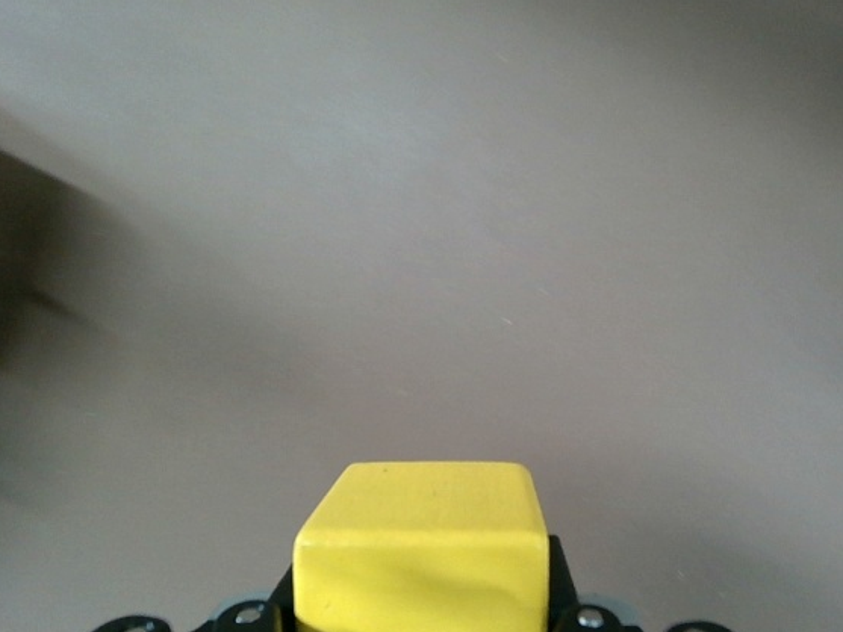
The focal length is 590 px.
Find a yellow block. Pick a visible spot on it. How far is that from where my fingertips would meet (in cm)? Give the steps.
Where the fingertips would meet: pixel (438, 566), depth ≈ 16.4 cm
Yellow block: pixel (421, 558), depth ≈ 11.2 cm
Forward = object depth - fingertip depth = 11.2 - 16.4 = -5.2 cm
Right of the fingertips ≈ 0.0 cm
Down from the fingertips ≈ -2.0 cm
Total distance = √(forward² + right² + down²) = √((-5.2)² + 0.0² + (-2.0)²) = 5.6 cm
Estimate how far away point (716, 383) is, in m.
0.414
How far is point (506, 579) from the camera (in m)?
0.112
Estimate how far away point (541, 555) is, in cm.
11.3
